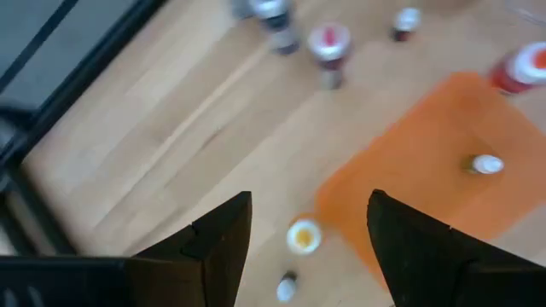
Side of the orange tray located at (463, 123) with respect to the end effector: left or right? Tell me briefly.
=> From what I can see, right.
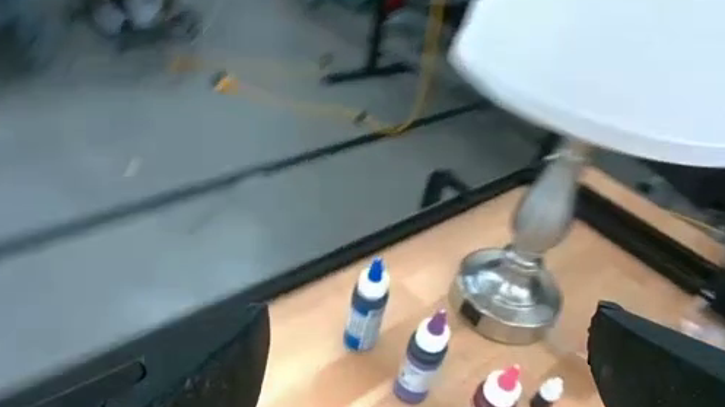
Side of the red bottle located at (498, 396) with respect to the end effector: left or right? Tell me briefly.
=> From what I can see, right.
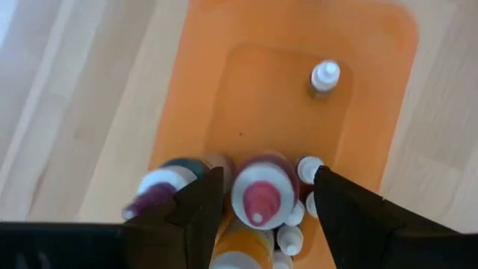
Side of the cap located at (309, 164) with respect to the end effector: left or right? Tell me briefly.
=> From what I can see, right.
